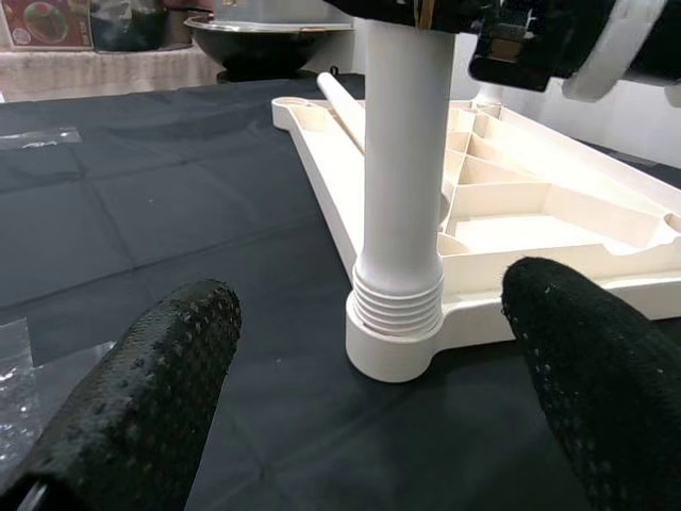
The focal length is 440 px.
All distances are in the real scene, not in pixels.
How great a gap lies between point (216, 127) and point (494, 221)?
0.387 m

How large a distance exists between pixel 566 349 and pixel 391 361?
150mm

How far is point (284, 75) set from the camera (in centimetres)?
101.5

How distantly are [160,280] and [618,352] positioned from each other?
28.3 centimetres

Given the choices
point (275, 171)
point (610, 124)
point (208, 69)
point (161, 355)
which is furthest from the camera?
point (208, 69)

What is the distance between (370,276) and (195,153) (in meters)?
0.352

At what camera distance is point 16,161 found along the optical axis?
0.436 meters

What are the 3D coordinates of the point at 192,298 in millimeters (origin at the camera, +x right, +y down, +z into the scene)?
(-30, 9, 83)

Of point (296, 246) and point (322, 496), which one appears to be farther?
point (296, 246)

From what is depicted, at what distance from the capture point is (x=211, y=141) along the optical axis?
526 mm

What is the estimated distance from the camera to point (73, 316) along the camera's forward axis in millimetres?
257

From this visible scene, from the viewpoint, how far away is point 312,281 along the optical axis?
30.3cm

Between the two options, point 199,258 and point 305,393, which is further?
point 199,258

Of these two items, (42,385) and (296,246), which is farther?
(296,246)

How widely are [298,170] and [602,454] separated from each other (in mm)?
426

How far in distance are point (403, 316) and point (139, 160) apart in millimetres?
379

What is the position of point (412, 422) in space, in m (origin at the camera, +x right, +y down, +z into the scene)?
(0.031, 0.084, 0.209)

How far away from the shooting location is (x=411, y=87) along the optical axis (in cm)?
16.1

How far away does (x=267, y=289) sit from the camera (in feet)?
0.956

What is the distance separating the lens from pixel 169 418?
0.065 meters

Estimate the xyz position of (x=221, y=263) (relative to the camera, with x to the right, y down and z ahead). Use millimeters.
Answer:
(-92, 10, 313)

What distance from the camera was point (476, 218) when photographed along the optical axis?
14.74 inches

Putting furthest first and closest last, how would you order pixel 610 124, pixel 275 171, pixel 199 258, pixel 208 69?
pixel 208 69 > pixel 610 124 > pixel 275 171 > pixel 199 258
